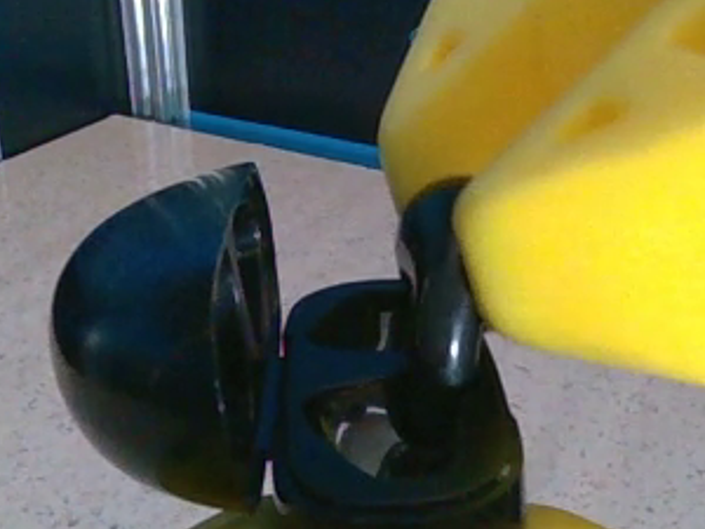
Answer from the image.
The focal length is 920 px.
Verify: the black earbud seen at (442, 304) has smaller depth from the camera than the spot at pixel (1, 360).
yes
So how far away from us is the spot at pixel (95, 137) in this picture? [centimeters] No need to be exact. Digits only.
77
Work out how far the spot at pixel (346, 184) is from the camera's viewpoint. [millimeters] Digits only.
681
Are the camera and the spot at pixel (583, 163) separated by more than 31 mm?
yes
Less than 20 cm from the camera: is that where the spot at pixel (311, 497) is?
yes
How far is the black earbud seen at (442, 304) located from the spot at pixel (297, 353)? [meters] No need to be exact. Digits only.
0.02
